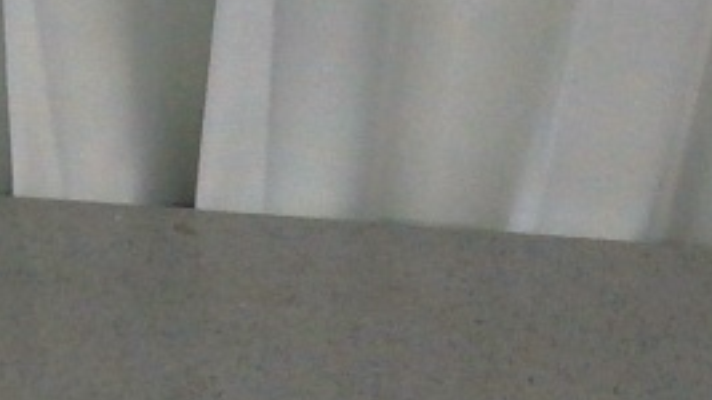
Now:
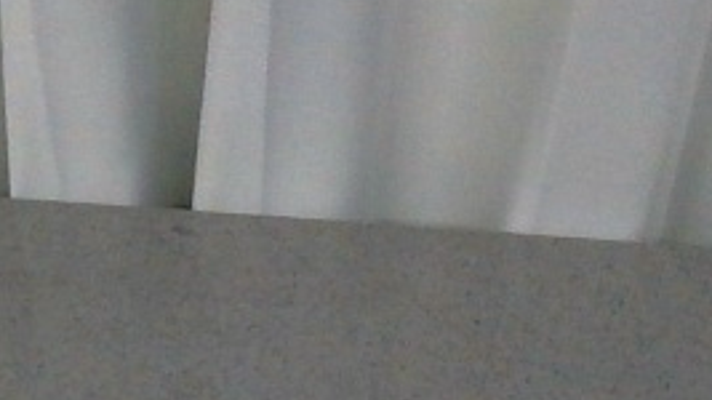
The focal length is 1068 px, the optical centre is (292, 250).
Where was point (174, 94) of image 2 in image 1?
[177, 93]
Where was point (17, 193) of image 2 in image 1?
[20, 191]
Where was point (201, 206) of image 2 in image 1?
[203, 205]
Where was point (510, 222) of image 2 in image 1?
[513, 222]
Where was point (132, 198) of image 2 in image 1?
[134, 197]
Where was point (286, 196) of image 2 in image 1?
[289, 194]
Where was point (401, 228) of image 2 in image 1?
[403, 227]
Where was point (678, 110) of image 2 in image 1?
[681, 111]
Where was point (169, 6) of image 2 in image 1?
[172, 5]
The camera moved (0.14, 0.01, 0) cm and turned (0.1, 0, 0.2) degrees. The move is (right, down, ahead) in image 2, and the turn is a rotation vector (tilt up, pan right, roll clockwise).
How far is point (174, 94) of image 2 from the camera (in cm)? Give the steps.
In image 1: (177, 93)
Lens distortion: small
With the camera's turn undone = (177, 93) rotated by (-0.1, 0, -0.2) degrees = (176, 95)
Disparity in x = 176 - 174 = 2 px, too small to triangulate
Depth by eye ≈ 66.3 cm
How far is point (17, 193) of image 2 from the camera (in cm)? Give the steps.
In image 1: (20, 191)
Lens distortion: small
With the camera's turn undone = (20, 191) rotated by (-0.1, 0, -0.2) degrees = (20, 194)
Disparity in x = 20 - 17 = 3 px, too small to triangulate
Depth by eye ≈ 68.9 cm
